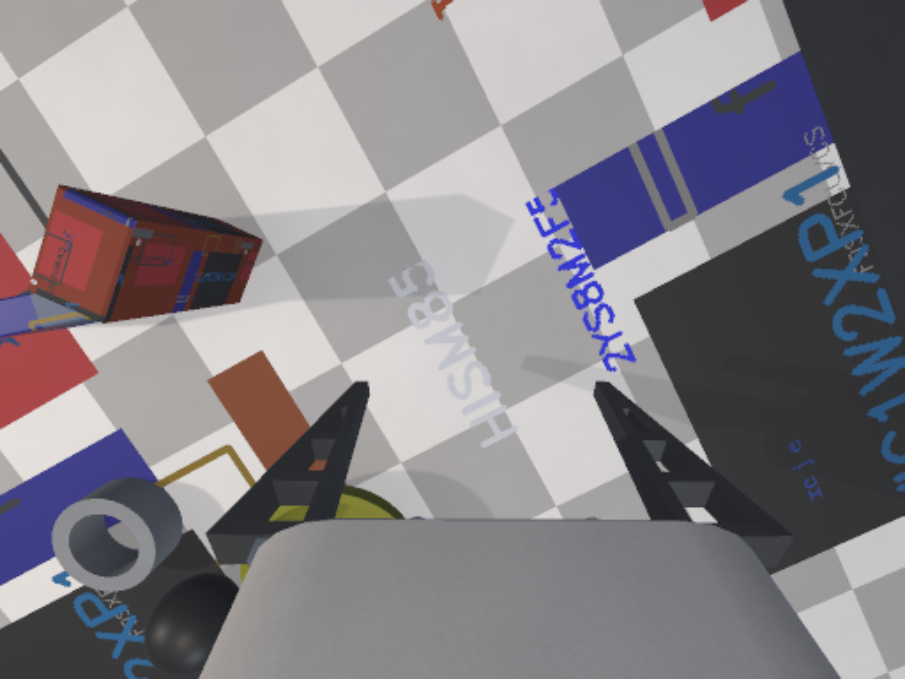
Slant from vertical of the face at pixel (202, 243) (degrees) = 0
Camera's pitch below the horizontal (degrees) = 80
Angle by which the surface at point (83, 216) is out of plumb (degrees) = 90
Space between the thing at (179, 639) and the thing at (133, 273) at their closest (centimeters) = 13.0
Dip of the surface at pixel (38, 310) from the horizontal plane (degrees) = 0
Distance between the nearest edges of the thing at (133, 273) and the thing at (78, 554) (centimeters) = 10.2
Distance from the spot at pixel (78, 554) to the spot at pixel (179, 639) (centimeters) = 6.6
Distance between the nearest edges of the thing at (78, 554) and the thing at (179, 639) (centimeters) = 1.2
